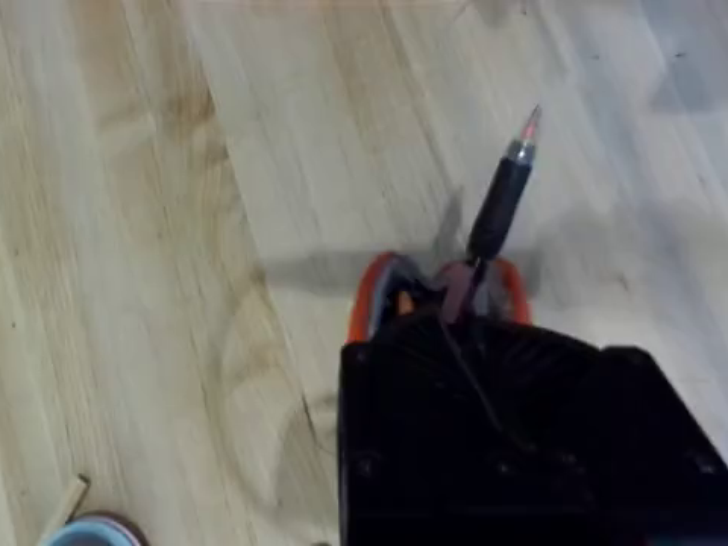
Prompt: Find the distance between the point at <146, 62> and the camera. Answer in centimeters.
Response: 39.9 centimeters

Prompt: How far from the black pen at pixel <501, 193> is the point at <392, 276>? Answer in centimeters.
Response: 7.7 centimeters

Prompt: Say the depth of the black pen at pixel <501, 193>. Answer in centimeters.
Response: 18.5 centimeters

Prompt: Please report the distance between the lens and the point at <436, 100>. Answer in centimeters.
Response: 37.0 centimeters

